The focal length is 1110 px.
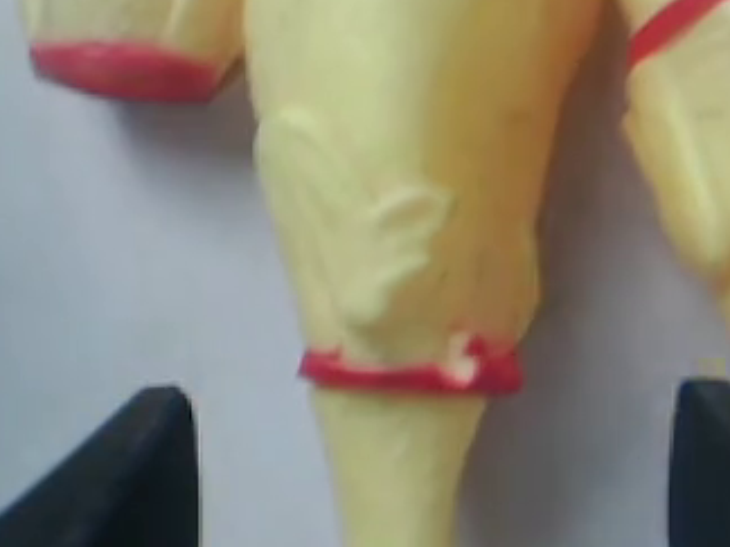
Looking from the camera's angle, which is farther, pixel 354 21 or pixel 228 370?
pixel 228 370

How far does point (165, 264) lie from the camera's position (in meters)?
0.329

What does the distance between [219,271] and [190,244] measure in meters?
0.012

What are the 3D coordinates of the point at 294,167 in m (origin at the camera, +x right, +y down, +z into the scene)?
(-0.015, -0.023, 0.239)

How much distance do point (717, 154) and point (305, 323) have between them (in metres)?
0.096

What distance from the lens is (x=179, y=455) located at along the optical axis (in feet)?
0.371

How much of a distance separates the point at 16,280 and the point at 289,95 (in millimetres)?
140

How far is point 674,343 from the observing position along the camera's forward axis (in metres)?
0.285

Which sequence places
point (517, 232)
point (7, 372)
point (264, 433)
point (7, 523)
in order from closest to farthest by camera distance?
point (7, 523) → point (517, 232) → point (264, 433) → point (7, 372)

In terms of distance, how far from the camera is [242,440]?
0.317m

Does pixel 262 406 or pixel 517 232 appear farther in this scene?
pixel 262 406

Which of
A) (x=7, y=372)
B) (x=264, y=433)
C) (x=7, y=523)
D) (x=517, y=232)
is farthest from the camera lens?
(x=7, y=372)

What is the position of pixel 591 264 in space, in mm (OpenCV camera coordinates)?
(60, -2, 294)

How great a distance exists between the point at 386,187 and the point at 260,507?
122 millimetres

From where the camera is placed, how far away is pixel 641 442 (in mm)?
286

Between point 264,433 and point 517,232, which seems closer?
point 517,232

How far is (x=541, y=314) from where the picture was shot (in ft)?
0.971

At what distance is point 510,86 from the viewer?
9.85 inches

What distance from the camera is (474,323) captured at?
24.3 cm

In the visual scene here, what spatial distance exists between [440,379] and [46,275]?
6.04 inches

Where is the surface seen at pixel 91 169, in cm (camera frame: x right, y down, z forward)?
(-8.2, -3.2, 33.9)

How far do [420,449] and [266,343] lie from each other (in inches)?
3.40

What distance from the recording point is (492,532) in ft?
0.966
